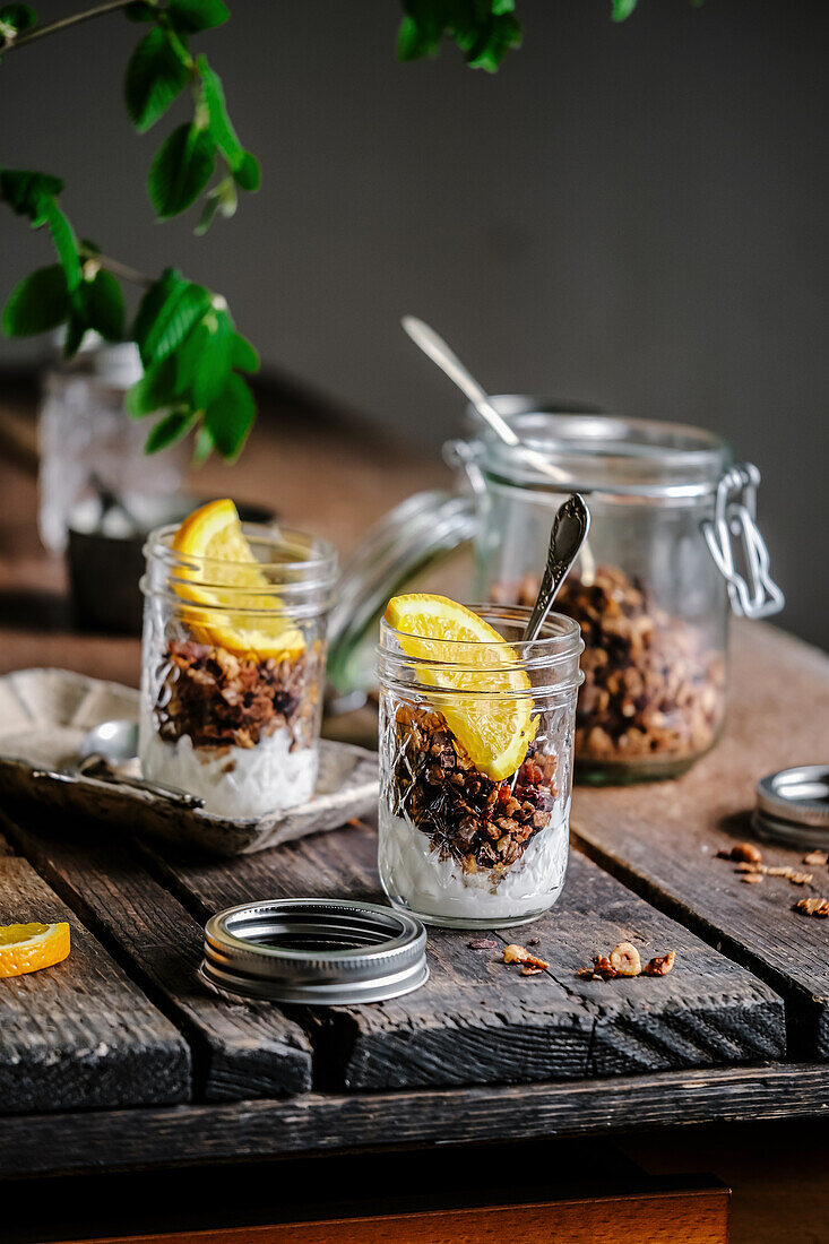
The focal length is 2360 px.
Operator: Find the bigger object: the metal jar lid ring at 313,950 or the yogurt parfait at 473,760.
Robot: That would be the yogurt parfait.
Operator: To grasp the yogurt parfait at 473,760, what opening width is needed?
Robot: 6.4 centimetres wide.
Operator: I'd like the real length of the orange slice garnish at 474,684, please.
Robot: around 6.8 centimetres
